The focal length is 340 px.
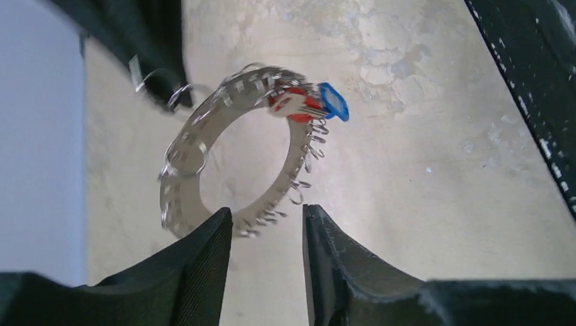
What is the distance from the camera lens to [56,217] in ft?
2.120

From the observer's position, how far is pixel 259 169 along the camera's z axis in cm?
46.8

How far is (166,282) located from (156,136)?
0.562 metres

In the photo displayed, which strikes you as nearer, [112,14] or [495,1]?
[112,14]

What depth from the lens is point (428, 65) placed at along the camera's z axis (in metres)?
0.379

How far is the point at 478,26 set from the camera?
36.1cm

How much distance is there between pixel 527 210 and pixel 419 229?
0.097 m

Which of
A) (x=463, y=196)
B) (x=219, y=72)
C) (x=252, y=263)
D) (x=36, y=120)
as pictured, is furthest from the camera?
(x=36, y=120)

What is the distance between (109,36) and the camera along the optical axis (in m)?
0.158

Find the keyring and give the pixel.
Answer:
(186, 178)

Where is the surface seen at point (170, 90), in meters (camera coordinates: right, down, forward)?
(-0.061, -0.038, 0.177)

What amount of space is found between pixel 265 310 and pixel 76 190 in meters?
0.501

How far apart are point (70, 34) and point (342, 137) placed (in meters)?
0.755

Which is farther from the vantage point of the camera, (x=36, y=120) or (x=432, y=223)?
(x=36, y=120)

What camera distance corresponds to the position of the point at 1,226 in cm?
56.8

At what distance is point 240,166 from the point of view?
1.590ft

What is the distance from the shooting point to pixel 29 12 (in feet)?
2.403

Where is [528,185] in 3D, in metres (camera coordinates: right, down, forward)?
(0.222, 0.021, 0.312)
